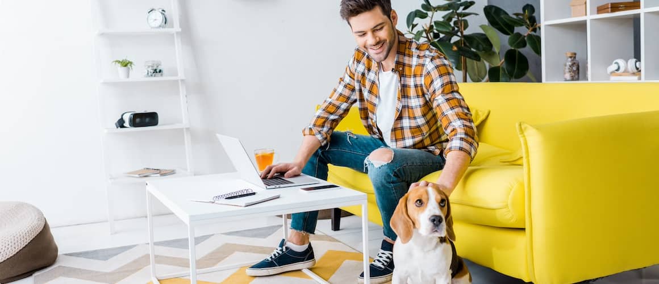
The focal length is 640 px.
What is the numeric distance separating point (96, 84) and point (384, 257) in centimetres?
204

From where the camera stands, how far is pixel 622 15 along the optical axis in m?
2.67

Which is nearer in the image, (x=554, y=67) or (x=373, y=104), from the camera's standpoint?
(x=373, y=104)

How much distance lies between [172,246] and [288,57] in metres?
1.52

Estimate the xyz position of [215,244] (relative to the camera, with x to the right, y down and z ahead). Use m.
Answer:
(-0.52, 0.47, 2.91)

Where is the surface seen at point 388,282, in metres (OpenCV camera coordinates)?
(0.20, 0.48, 2.19)

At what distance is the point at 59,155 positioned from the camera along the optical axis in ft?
11.6

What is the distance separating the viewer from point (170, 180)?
7.46 feet

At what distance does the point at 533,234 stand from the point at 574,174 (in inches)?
7.8

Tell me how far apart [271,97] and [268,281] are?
181 cm

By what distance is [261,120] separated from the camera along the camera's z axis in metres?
3.91

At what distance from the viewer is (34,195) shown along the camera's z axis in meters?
3.49

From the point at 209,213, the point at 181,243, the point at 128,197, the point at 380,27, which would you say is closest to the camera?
the point at 209,213

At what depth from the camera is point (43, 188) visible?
11.5 ft

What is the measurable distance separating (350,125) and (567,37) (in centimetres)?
113

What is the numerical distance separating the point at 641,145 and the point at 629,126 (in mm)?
71

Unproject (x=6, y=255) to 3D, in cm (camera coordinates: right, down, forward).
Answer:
(-123, 43, 244)

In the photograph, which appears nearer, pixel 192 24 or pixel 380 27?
pixel 380 27

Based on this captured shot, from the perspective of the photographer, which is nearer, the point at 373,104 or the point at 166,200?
the point at 166,200

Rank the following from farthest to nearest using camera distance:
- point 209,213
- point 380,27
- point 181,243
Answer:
1. point 181,243
2. point 380,27
3. point 209,213

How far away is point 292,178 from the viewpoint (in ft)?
7.18

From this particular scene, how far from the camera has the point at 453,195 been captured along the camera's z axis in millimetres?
2049

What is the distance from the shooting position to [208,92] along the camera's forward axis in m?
3.78
